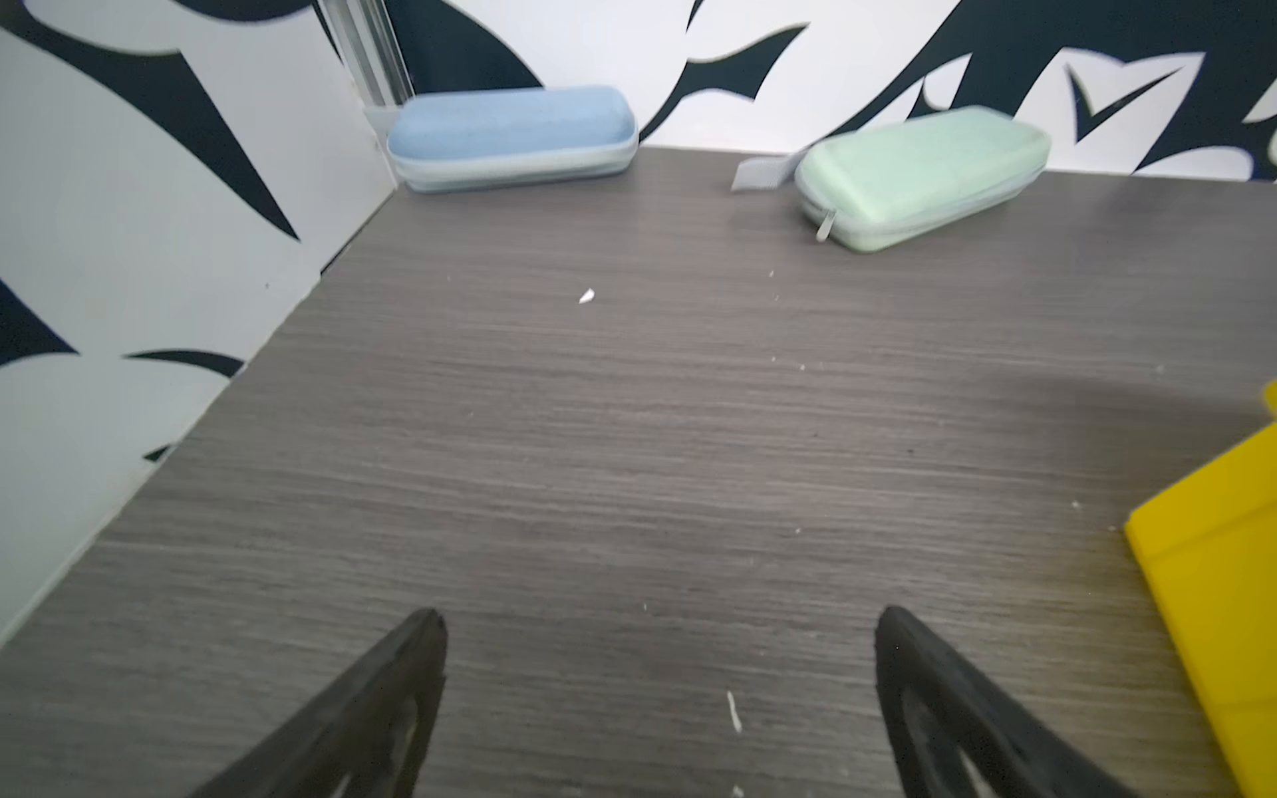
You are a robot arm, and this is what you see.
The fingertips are 60 mm off the tabletop.
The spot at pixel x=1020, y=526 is 0 mm above the tabletop.
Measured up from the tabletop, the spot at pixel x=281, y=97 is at 57 mm.
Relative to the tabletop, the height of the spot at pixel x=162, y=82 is 84 mm.
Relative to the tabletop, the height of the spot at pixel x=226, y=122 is 58 mm.
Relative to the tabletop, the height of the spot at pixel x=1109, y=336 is 0 mm.
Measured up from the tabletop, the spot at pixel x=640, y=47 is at 62 mm.
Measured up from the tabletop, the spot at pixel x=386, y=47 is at 60 mm.
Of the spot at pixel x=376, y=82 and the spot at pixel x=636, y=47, the spot at pixel x=376, y=82 is lower.
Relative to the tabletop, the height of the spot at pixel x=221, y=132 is 56 mm.
